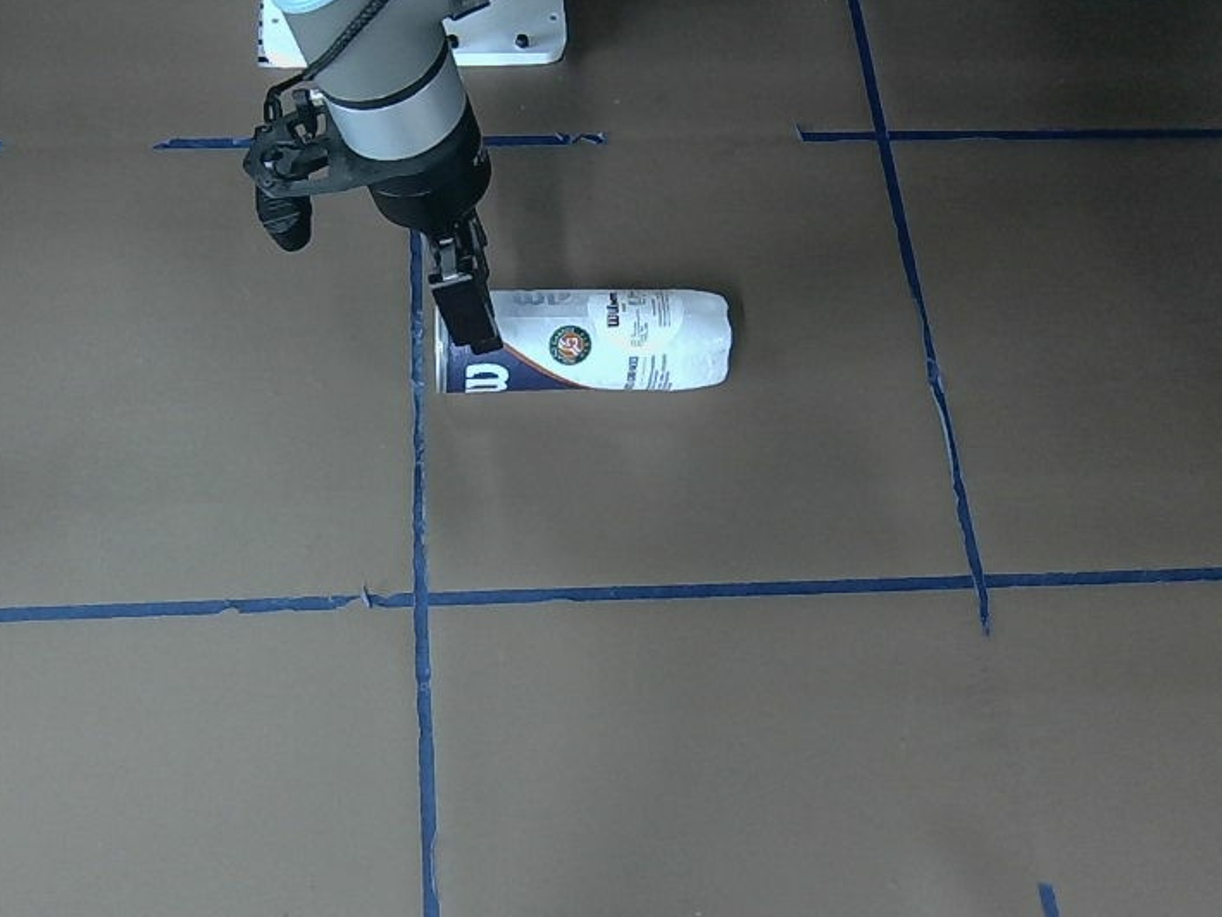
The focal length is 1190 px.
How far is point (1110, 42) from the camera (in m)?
1.070
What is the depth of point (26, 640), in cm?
81.1
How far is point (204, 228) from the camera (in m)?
0.950
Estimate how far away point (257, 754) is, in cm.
78.7
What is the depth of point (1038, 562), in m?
0.867
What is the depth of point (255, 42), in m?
1.021
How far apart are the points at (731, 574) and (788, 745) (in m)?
0.123
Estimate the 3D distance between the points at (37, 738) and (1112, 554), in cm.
76.6
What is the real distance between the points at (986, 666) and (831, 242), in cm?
35.8
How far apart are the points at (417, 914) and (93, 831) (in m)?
0.214
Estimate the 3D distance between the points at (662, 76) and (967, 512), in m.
0.450
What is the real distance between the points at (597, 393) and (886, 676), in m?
0.289
